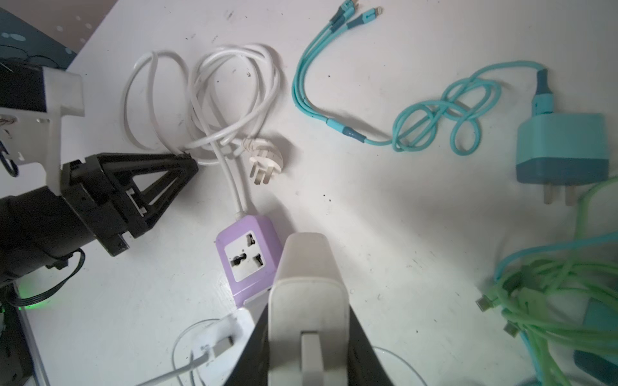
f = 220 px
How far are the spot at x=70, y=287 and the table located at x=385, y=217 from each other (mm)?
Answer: 416
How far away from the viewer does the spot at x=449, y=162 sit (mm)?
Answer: 195
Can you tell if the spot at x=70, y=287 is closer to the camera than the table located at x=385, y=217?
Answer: No
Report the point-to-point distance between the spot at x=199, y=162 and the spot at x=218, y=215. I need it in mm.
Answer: 69
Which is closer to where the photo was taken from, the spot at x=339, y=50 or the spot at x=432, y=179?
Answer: spot at x=432, y=179
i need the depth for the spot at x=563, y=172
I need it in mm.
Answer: 152
